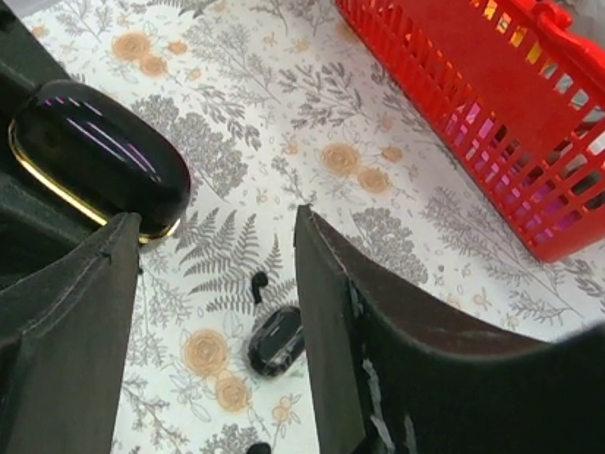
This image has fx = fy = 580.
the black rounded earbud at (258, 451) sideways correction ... Right 0.03 meters
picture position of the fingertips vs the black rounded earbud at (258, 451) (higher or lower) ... Higher
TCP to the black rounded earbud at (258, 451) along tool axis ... 0.03 meters
